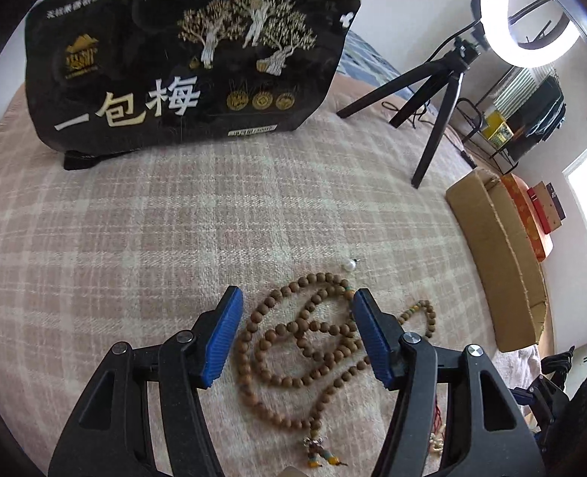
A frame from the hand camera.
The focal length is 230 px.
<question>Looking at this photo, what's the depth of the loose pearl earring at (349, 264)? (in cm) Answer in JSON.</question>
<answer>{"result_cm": 16.4}</answer>
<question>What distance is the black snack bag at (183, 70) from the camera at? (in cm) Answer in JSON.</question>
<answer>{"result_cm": 10.8}</answer>
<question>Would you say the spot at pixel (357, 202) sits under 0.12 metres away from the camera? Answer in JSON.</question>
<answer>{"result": false}</answer>
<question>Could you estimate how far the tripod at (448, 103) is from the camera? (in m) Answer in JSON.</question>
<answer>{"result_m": 0.188}</answer>
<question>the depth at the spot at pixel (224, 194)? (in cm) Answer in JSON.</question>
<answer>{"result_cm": 15.6}</answer>
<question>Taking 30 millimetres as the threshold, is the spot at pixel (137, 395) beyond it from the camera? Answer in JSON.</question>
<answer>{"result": true}</answer>
